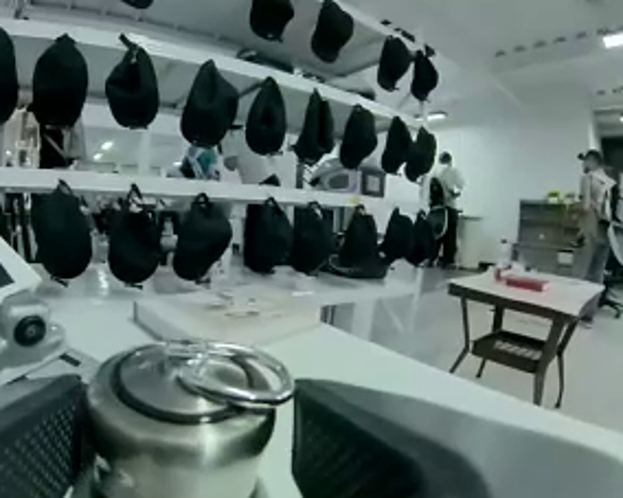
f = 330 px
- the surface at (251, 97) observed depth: 1.25m
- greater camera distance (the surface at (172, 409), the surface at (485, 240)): The surface at (485, 240)
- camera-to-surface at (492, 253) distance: 4.71m
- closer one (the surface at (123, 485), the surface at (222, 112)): The surface at (123, 485)
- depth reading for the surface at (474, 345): 1.77m
